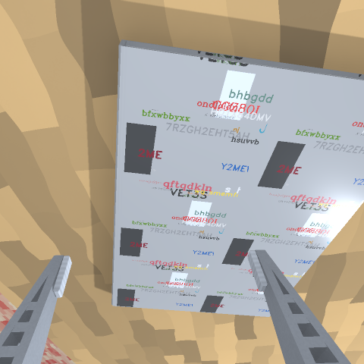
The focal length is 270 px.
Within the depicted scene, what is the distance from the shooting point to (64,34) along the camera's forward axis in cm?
11.6

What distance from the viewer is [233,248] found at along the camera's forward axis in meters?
0.198

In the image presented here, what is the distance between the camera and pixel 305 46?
12.6 centimetres

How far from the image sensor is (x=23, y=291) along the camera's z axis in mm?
245

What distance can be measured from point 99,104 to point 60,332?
0.287 meters

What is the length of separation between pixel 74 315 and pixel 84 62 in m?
0.258

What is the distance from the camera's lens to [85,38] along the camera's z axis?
0.117 metres

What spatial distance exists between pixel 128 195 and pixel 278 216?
0.096 metres

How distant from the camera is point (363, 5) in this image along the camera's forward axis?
0.385ft

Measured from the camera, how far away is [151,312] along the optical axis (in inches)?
10.97

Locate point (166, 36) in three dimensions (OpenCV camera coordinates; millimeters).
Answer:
(-7, -64, 119)

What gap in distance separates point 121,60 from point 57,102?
4.5 cm

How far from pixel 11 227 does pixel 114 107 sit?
5.00 inches

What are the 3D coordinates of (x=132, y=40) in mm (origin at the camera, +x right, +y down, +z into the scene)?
(-22, -63, 119)

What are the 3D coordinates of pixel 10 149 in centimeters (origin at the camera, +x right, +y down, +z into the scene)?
(-9.9, -1.9, 15.0)

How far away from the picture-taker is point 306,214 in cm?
17.9

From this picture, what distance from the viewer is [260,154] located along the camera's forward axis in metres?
0.147

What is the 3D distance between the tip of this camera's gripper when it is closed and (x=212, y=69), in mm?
82

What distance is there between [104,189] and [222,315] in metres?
0.200
